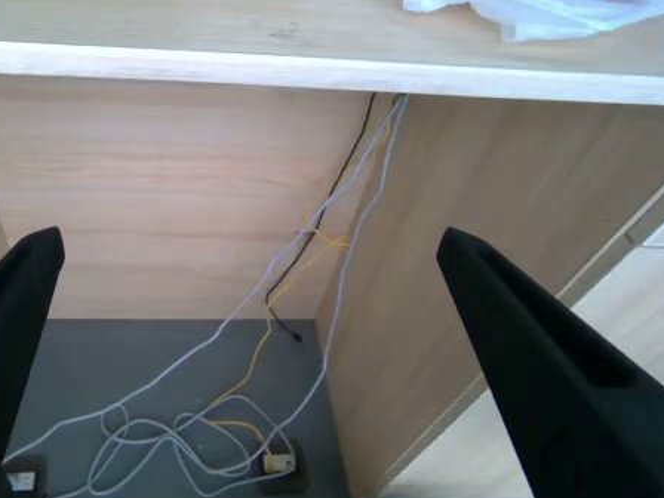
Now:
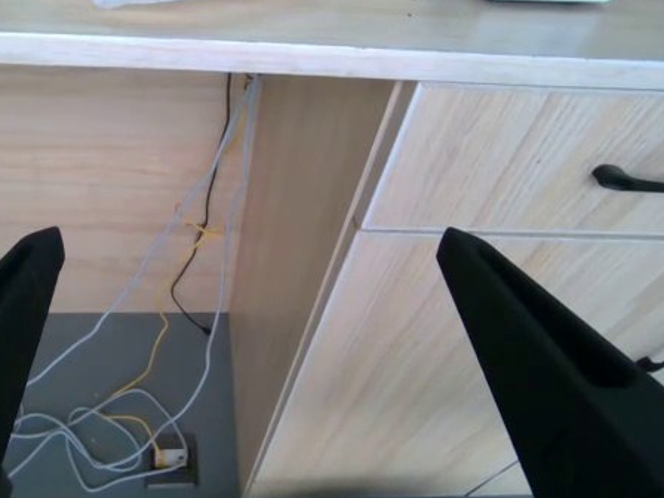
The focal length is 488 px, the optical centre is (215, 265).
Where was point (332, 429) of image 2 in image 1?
[496, 432]
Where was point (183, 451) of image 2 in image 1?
[290, 456]
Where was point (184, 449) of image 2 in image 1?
[291, 455]
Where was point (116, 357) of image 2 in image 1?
[212, 364]
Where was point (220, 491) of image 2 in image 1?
[327, 496]
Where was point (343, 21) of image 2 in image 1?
out of view
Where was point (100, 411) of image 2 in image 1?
[204, 416]
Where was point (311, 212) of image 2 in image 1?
[540, 228]
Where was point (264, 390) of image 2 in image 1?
[419, 396]
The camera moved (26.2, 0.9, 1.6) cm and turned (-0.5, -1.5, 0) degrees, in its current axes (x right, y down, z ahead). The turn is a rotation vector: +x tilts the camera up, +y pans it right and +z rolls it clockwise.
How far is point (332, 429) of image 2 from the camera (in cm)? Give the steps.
In image 1: (496, 432)
Lens distortion: small
Corrected for the turn = (496, 432) rotated by (0.5, 1.5, 0) degrees = (512, 430)
Parallax in x = 512 - 332 = 180 px
Pixels from centre = 512 - 215 = 297 px
Depth = (focal length * move right - pixels from centre * move ahead) / parallax = (488 * 26.2 - 297 * 1.6) / 180 = (12785.6 - 475.2) / 180 = 12310.4 / 180 = 68.4 cm
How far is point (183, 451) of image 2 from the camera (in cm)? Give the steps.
In image 1: (290, 456)
Lens distortion: small
Corrected for the turn = (290, 456) rotated by (0.5, 1.5, 0) degrees = (303, 452)
Parallax in x = 303 - 183 = 120 px
Pixels from centre = 303 - 215 = 88 px
Depth = (focal length * move right - pixels from centre * move ahead) / parallax = (488 * 26.2 - 88 * 1.6) / 120 = (12785.6 - 140.8) / 120 = 12644.8 / 120 = 105.4 cm
